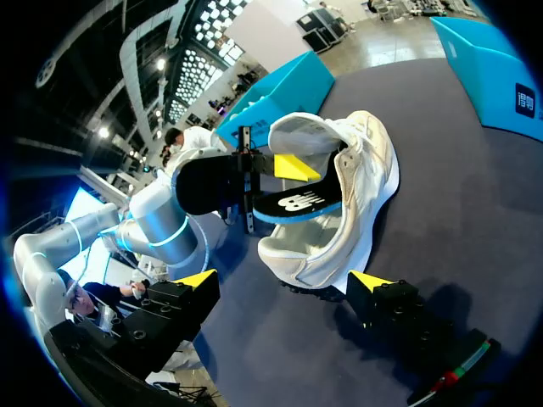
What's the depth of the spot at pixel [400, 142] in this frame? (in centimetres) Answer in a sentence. The spot at pixel [400, 142] sits about 23.2 centimetres away.
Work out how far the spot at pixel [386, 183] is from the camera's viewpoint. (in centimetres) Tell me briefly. 19.8 centimetres.
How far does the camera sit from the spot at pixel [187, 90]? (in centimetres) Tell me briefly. Approximately 532.0 centimetres.
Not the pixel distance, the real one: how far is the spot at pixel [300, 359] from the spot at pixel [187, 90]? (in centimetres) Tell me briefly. Estimated: 822.3 centimetres.
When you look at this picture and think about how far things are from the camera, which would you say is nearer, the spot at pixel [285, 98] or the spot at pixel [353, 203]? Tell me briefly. Closer: the spot at pixel [353, 203]
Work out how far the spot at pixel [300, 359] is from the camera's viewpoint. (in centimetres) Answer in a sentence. It's roughly 18.0 centimetres from the lens.
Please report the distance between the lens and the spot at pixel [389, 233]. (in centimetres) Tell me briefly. 19.3 centimetres from the camera.
